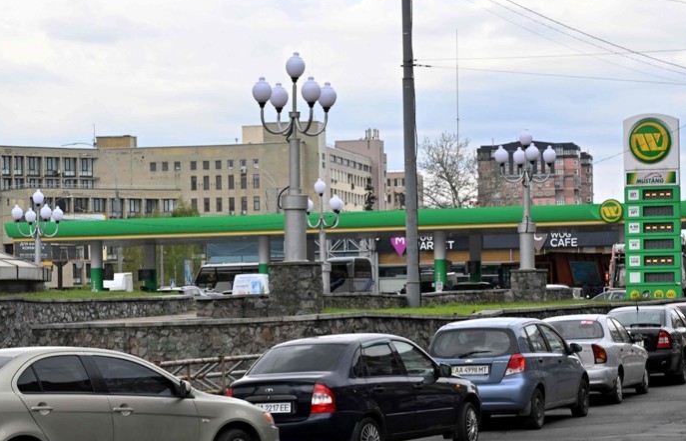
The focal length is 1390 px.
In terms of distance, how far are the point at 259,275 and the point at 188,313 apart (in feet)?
84.8

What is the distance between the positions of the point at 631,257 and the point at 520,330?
32.7 metres

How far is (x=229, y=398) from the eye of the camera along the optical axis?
13.6 metres

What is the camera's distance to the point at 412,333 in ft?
93.4

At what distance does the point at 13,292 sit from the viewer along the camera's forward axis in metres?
34.8

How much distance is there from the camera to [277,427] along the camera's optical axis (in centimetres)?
1452

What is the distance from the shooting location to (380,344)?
15.9 m

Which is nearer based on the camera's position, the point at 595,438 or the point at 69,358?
the point at 69,358

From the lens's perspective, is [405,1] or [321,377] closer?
[321,377]

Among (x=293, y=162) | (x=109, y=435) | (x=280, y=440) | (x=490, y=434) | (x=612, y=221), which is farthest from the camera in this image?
(x=612, y=221)

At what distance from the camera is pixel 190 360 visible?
19.8 metres

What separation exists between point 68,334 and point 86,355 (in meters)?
18.3

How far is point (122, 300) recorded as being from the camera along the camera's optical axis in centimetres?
4045

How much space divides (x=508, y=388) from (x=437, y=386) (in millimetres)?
2567

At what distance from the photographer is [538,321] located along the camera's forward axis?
20.2 metres

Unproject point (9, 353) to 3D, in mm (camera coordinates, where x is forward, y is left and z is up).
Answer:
(12134, 2891, -1152)

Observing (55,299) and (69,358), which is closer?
(69,358)

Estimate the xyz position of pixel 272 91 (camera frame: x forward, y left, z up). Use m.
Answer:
(29.85, 1.51, 2.75)

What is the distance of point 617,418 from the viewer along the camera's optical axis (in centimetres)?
2018

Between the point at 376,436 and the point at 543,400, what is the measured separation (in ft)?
15.4

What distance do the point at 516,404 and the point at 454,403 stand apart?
219cm

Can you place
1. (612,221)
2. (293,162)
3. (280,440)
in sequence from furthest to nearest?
(612,221), (293,162), (280,440)

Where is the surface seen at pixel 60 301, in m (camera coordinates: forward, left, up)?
(34.22, 6.91, -1.98)
